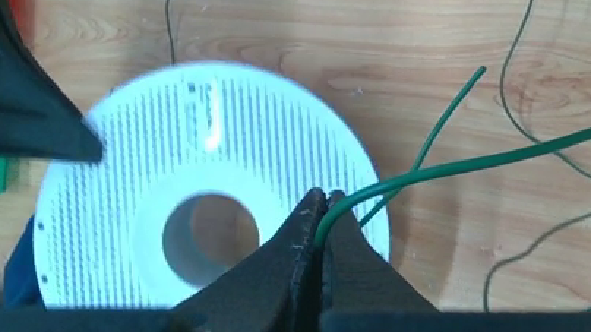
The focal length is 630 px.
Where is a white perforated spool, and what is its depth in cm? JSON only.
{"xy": [212, 127], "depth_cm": 36.6}
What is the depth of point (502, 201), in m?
0.391
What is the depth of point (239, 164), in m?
0.370
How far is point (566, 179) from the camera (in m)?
0.378
